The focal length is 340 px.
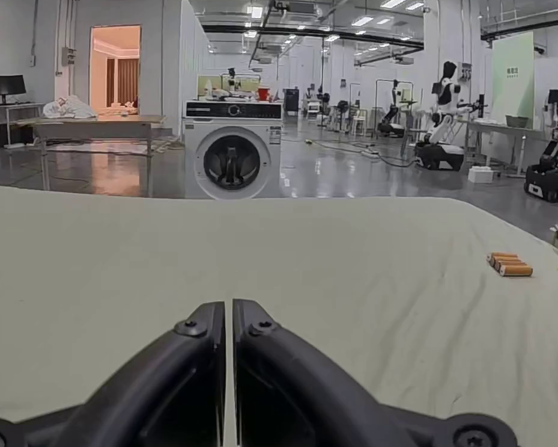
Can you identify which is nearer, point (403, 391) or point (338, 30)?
point (403, 391)

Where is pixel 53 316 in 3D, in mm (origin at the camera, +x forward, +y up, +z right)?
(410, -148, -312)

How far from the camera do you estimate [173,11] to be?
18.568 ft

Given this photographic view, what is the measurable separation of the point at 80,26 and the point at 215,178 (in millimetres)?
6184

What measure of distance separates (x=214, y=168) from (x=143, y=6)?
18.567ft

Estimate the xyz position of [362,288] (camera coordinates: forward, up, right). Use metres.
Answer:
(0.576, -0.113, 0.143)

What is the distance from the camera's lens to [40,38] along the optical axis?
15.573 feet

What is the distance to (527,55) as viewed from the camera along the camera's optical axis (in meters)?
3.750

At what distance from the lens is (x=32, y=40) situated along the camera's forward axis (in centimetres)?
472.1

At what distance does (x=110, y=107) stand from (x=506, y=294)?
7668mm

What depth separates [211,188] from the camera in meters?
2.074

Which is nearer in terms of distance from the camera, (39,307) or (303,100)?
(39,307)

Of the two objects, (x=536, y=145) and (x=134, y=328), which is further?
(x=536, y=145)

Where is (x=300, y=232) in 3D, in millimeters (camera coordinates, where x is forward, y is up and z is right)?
(795, -22, 50)

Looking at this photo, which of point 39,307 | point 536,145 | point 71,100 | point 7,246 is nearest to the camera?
point 39,307

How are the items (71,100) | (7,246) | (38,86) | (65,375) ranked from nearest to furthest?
(65,375)
(7,246)
(71,100)
(38,86)

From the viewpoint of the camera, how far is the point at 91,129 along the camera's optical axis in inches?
69.83

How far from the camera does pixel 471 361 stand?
39.1 cm

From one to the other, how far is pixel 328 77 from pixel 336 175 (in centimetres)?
456.4

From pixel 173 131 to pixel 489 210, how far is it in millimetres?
5799

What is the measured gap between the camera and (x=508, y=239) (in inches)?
30.68

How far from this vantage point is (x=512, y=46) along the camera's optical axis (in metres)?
4.075

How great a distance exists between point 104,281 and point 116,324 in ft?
0.402
